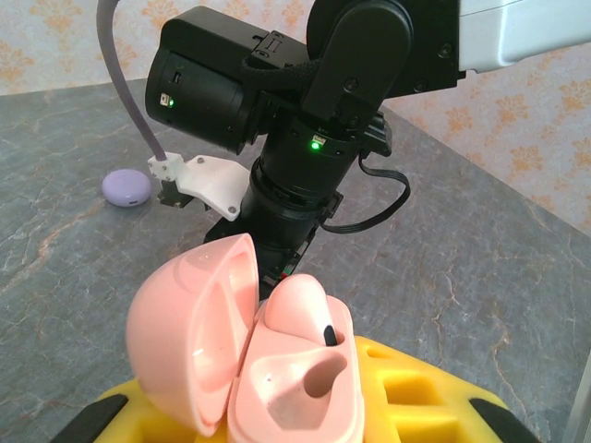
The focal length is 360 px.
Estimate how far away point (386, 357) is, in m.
0.074
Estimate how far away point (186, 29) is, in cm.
18.4
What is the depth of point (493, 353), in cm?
37.0
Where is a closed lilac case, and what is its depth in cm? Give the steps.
Location: (126, 187)
Edges: (102, 188), (150, 188)
Size in pixels = 150 − 102 = 48 px
Actual size ≈ 4.8 cm
Depth = focal length × actual size / size in pixels = 360 × 4.8 / 48 = 36.0 cm
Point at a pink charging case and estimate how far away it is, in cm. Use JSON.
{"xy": [295, 369], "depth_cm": 6.2}
